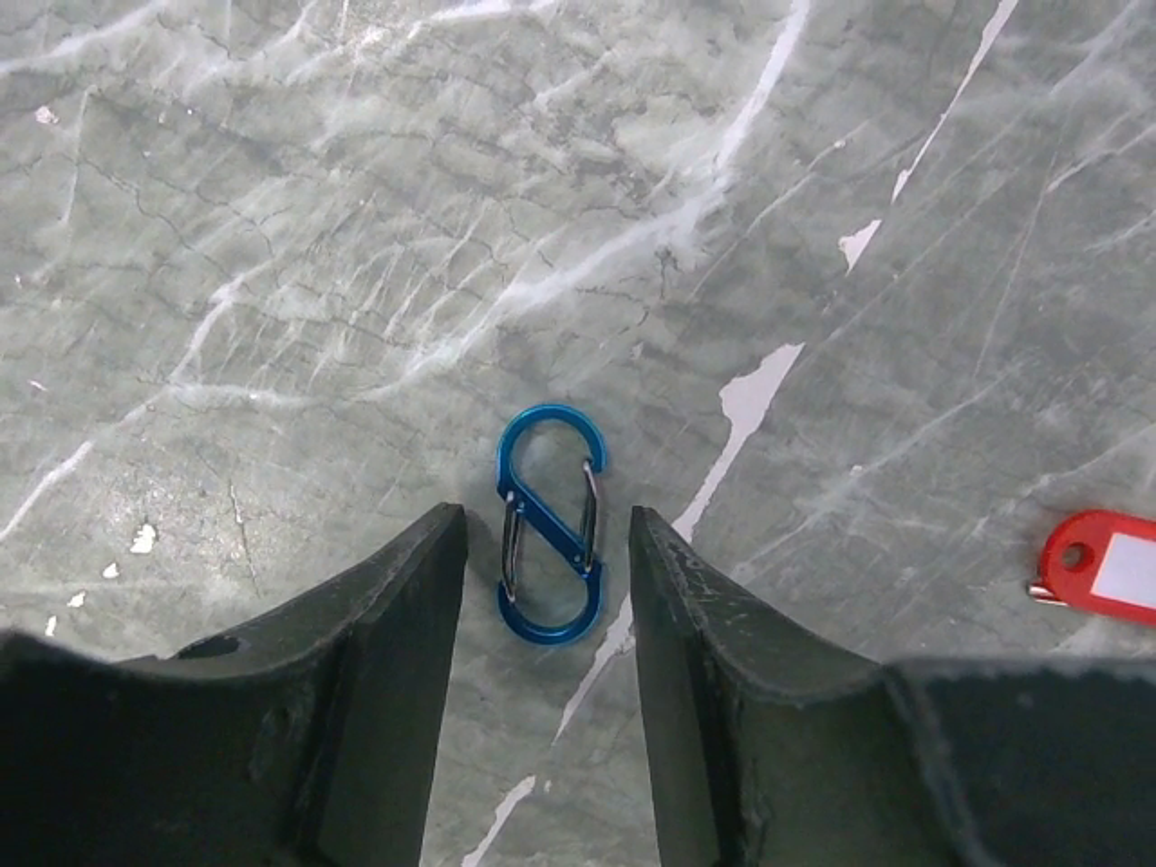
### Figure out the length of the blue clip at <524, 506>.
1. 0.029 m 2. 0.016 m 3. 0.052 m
3.

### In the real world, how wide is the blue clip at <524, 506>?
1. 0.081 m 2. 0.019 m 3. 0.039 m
2.

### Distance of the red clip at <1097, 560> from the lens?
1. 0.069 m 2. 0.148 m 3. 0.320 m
2.

